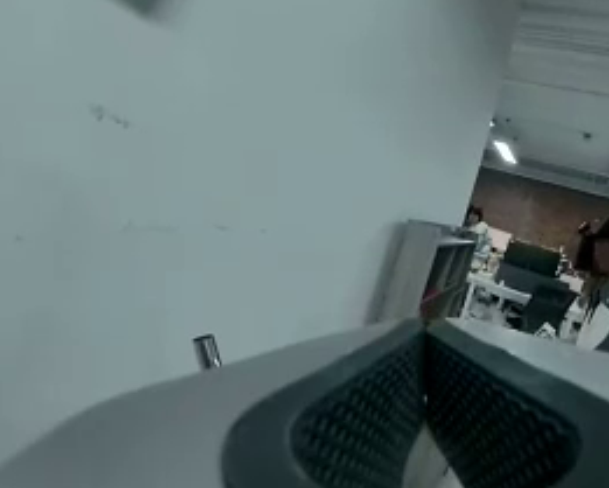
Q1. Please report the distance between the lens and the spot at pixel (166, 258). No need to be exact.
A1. 66 cm.

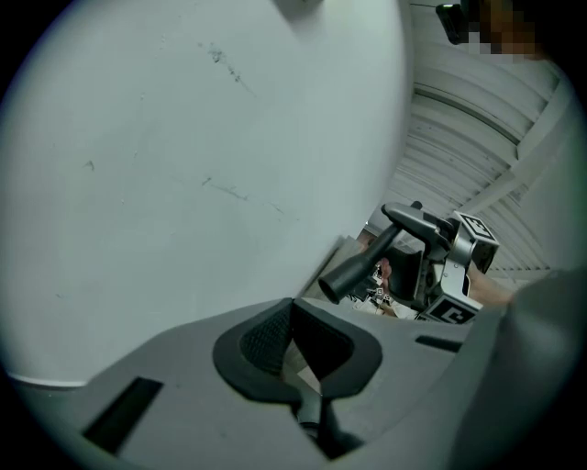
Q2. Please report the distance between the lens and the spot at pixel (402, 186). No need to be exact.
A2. 226 cm.

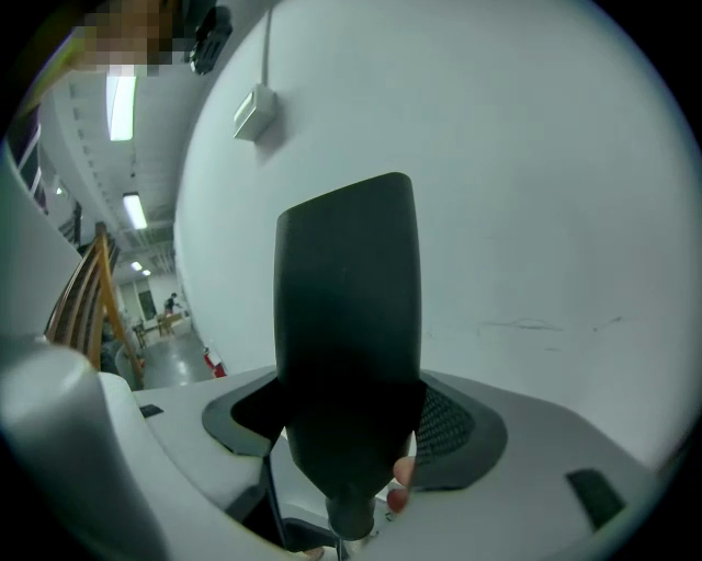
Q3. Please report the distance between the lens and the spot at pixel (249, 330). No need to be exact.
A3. 43 cm.

